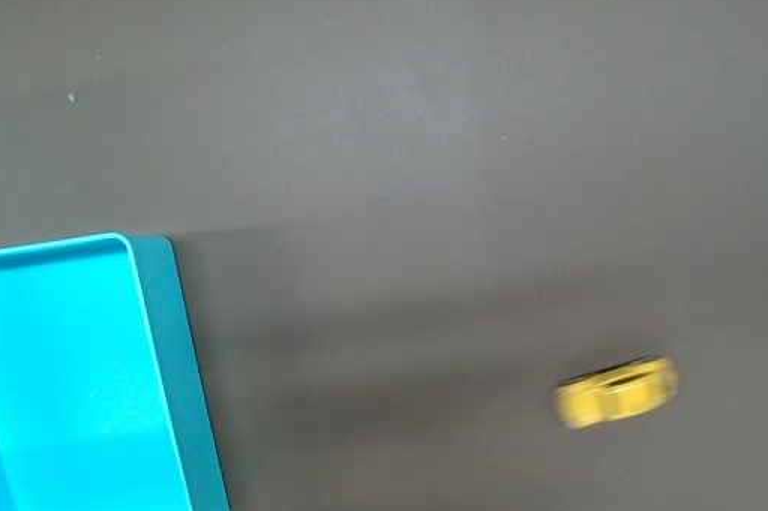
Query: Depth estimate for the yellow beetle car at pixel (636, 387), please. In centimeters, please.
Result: The distance between the lens and the yellow beetle car at pixel (636, 387) is 54.6 cm.
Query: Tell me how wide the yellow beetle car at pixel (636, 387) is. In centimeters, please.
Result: Edge to edge, the yellow beetle car at pixel (636, 387) spans 4.9 cm.
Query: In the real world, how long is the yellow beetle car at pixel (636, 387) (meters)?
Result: The longest visible dimension of the yellow beetle car at pixel (636, 387) is 0.124 m.
